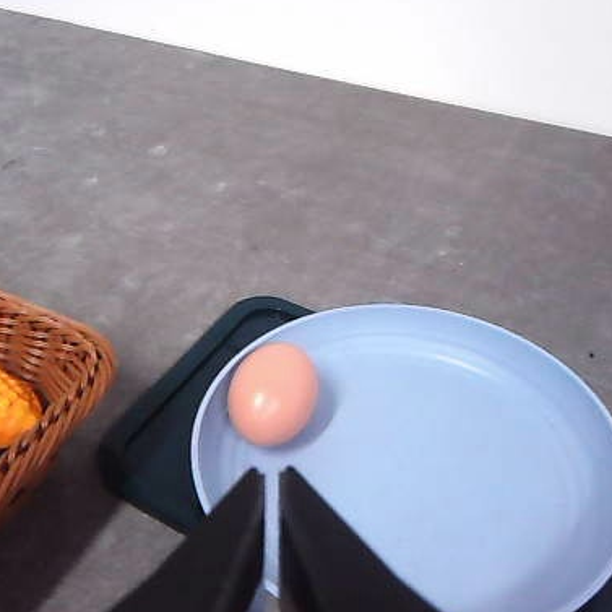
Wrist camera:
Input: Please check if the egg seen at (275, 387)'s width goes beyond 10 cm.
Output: Nope.
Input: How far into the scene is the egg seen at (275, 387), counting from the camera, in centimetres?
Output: About 35.1 cm from the camera.
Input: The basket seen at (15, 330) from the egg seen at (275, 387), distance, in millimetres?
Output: Just about 135 mm.
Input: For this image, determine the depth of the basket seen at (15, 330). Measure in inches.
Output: 14.6 in or so.
